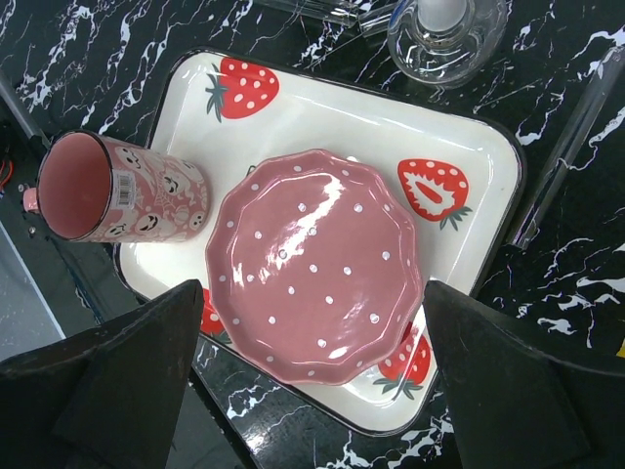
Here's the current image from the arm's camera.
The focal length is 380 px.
**Question:** To line up the gripper with the pink cup, which way, left or right, should the pink cup be moved in the camera's view?
**Answer:** right

**Question:** If you stood in front of the camera looking at it, would the pink cup be on your right?
**Answer:** yes

